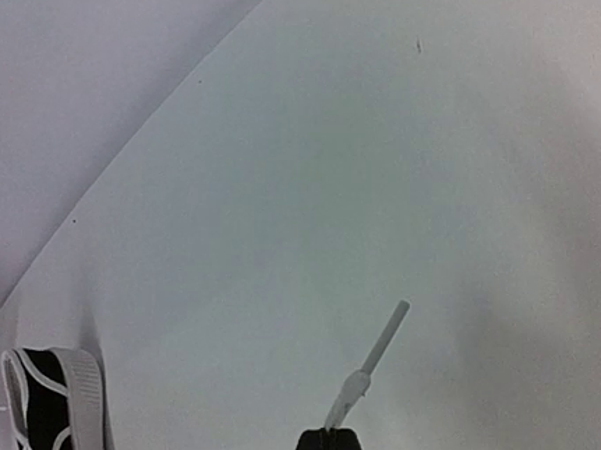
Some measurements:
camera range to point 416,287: 21.8 centimeters
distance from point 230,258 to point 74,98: 29.5 centimeters
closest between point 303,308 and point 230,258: point 303,308
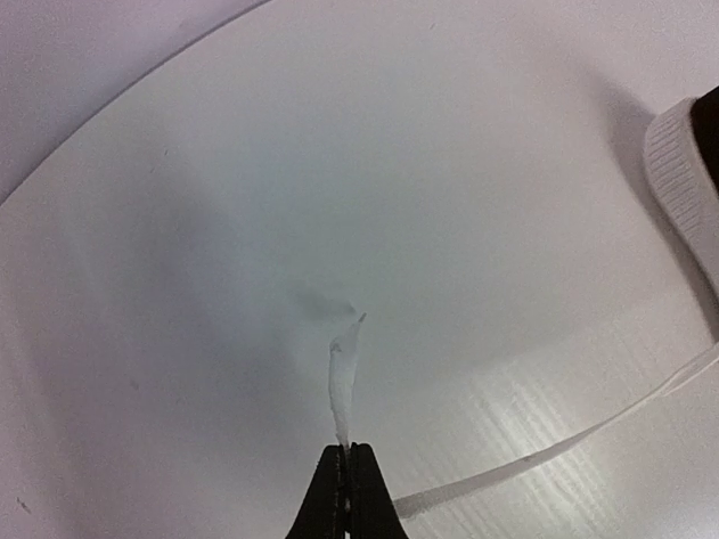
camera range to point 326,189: 18.6 centimeters
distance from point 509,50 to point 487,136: 6.8 centimeters
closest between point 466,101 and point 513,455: point 513,455
